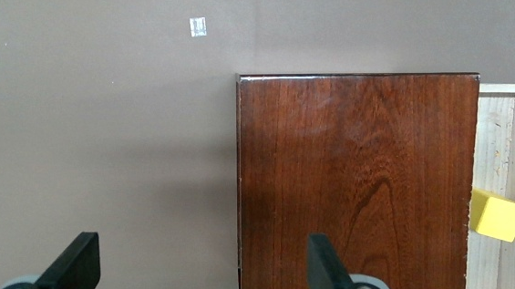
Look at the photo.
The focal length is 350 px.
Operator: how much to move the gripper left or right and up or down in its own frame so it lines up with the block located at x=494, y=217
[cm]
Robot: Go 34.1 cm right and 9.1 cm down.
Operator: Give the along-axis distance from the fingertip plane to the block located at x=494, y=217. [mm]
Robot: Approximately 261 mm.
